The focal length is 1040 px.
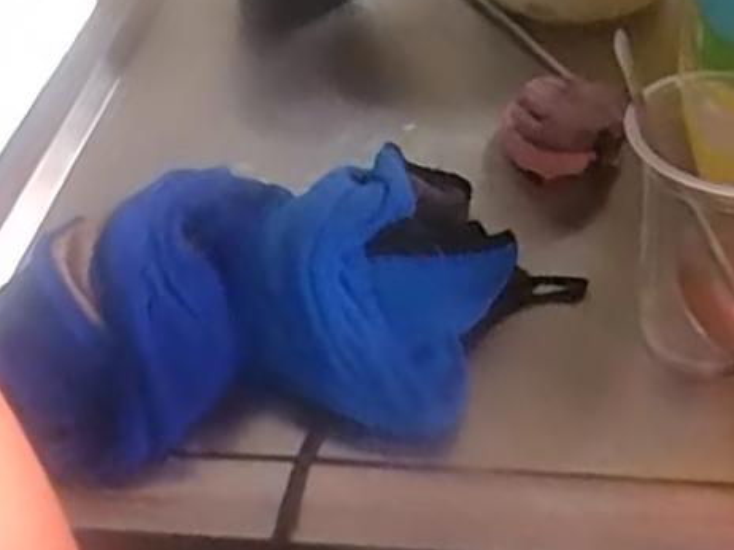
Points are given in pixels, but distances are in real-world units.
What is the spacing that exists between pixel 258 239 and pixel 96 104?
0.242 metres

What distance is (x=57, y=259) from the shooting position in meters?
0.472

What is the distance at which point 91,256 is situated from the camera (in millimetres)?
470

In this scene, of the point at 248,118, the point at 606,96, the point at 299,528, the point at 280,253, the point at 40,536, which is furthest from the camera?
the point at 248,118

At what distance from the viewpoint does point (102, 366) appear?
446mm

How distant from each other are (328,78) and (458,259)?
0.318 metres

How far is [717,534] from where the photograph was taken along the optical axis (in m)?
0.418

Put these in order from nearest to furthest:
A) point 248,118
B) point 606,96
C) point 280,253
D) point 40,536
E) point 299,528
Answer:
point 40,536 → point 299,528 → point 280,253 → point 606,96 → point 248,118

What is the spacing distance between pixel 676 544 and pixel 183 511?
0.199 m

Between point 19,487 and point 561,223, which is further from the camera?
point 561,223

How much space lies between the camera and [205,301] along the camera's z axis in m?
0.463

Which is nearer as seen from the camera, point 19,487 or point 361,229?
point 19,487

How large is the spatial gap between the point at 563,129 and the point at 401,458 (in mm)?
224

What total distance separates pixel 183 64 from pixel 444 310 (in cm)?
47.3

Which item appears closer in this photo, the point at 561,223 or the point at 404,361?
the point at 404,361

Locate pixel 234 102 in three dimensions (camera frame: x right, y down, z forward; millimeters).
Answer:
(-106, -138, 833)

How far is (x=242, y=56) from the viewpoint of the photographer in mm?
822

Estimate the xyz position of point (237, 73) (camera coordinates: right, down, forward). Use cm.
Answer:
(-10.3, -16.0, 82.7)

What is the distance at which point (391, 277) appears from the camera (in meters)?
0.465

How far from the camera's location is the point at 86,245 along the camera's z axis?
47.6cm

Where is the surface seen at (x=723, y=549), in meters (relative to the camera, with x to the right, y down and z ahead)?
(0.139, 0.107, 0.409)

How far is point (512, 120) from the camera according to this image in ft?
1.935

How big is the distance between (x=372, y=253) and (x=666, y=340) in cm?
14.2
